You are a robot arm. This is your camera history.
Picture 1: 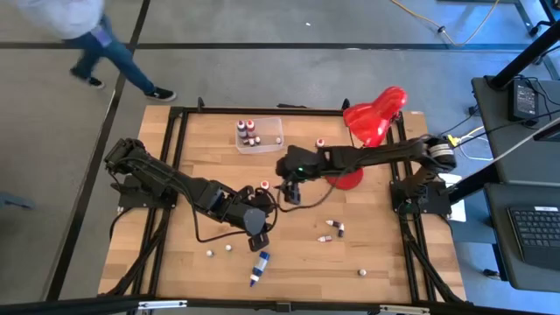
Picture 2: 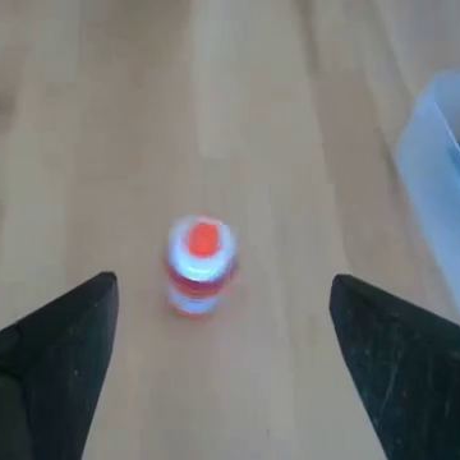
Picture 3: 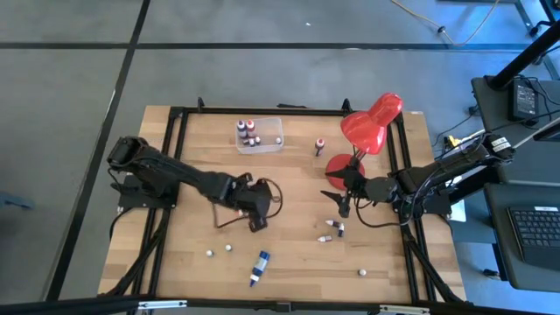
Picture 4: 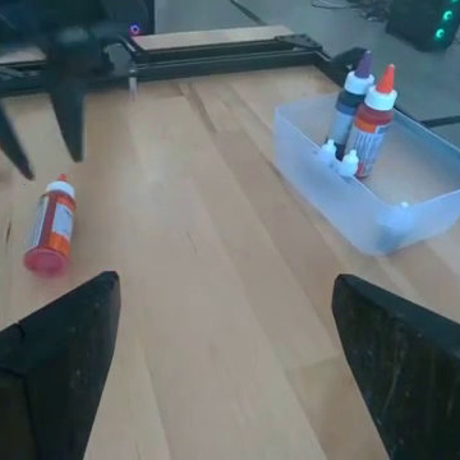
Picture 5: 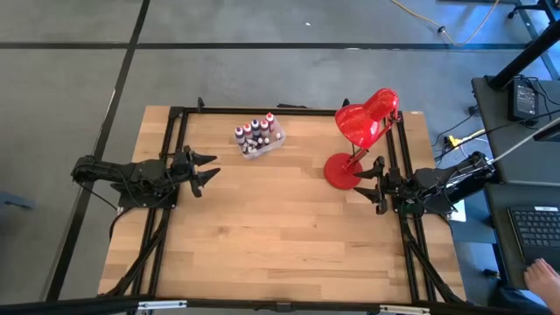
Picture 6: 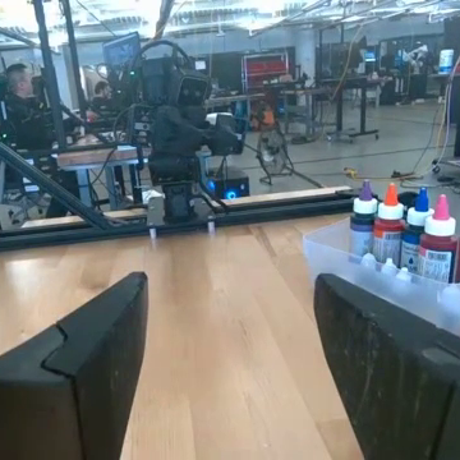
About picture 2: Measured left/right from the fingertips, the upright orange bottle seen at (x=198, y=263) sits 0.6 centimeters left.
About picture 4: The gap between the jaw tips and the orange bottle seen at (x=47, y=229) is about 27.3 centimeters.
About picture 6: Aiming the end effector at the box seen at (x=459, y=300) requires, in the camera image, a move down.
